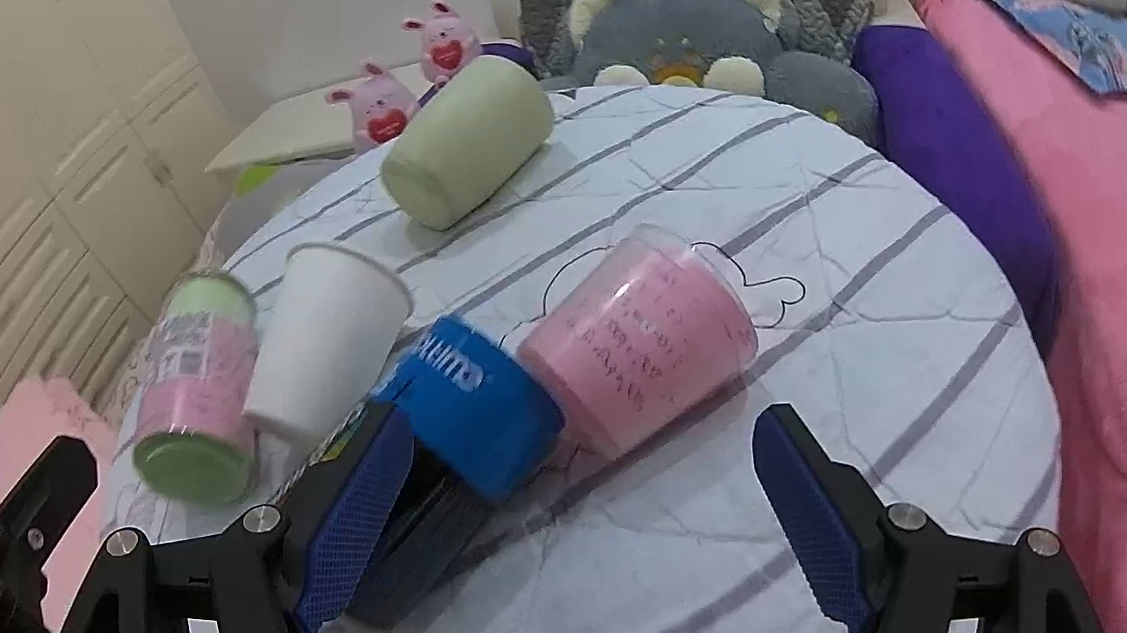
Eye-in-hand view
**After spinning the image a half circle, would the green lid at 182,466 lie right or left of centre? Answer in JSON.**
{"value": "right"}

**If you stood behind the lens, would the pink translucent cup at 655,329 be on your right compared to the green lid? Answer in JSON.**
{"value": "yes"}

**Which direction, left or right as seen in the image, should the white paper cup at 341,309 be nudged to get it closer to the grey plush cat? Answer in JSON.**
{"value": "right"}

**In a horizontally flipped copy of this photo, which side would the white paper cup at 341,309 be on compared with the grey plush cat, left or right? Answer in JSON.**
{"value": "right"}

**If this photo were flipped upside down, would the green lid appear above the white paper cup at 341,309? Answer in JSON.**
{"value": "yes"}

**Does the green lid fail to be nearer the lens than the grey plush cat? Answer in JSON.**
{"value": "no"}

